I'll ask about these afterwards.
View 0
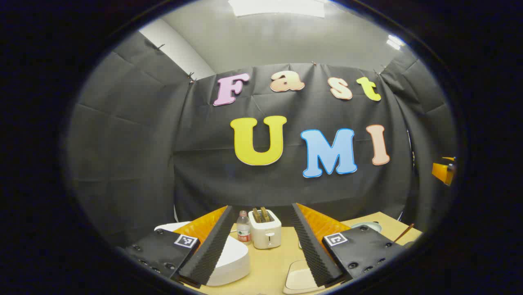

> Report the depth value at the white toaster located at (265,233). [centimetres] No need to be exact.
43 centimetres
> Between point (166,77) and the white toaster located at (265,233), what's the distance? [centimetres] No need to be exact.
144 centimetres
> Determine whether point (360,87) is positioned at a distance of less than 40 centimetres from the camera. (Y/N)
N
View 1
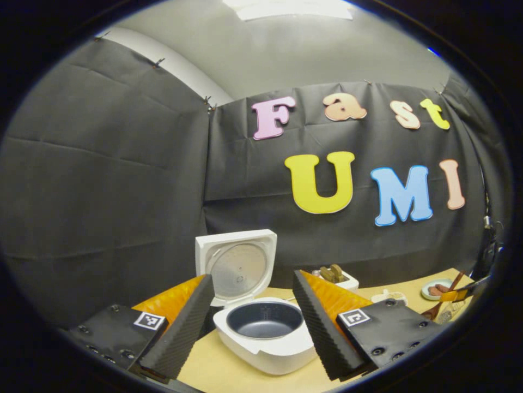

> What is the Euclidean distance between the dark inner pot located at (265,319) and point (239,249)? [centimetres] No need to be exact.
34 centimetres
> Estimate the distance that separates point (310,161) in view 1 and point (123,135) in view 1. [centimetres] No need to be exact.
91 centimetres
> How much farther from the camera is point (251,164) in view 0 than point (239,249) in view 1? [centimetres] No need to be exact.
31 centimetres
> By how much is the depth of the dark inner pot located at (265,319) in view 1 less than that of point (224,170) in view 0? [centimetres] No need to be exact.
32 centimetres
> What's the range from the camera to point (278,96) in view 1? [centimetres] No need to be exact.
103 centimetres
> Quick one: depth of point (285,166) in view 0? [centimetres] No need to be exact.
74 centimetres
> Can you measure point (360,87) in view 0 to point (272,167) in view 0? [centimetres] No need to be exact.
103 centimetres
